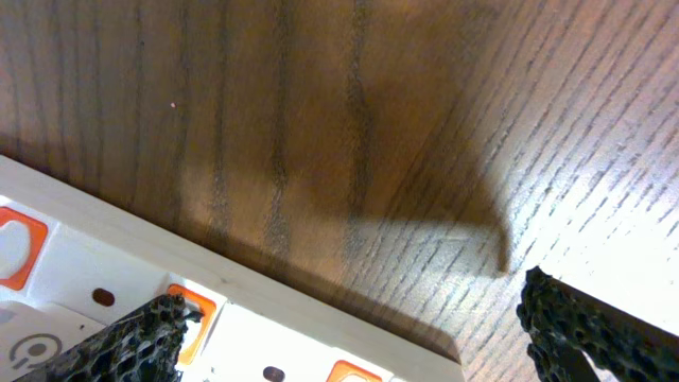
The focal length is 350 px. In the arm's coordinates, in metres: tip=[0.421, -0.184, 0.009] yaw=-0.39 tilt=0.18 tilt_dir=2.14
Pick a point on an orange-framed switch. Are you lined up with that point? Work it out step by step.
Orange-framed switch: at (206, 306)
Spot straight below the gripper: (344, 276)
Offset right in the picture ≈ -0.038 m
Offset up in the picture ≈ -0.002 m
Picture right, in the arm's axes = (cos(yaw), sin(yaw)) = (cos(-0.39), sin(-0.39)) = (0.925, -0.380)
Picture up, in the arm's axes = (-sin(yaw), cos(yaw)) = (0.380, 0.925)
Move = offset right * picture right + offset up * picture up = -0.038 * (0.925, -0.380) + (-0.002) * (0.380, 0.925) = (-0.036, 0.013) m
New position = tip + move = (0.421, -0.184) + (-0.036, 0.013) = (0.385, -0.171) m
Distance to move = sqrt((-0.036)^2 + 0.013^2) = 0.038 m
Lined up (within 0.02 m)? 0.038 >= 0.02, so no
